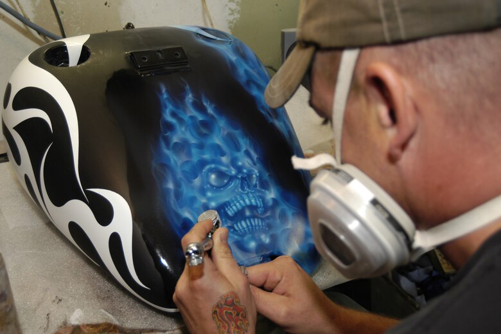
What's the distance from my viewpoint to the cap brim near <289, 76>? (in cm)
72.0 cm, roughly.
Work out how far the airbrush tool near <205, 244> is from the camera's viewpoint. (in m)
Roughly 0.791 m.
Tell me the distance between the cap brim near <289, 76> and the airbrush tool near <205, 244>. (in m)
Straight line: 0.206 m.
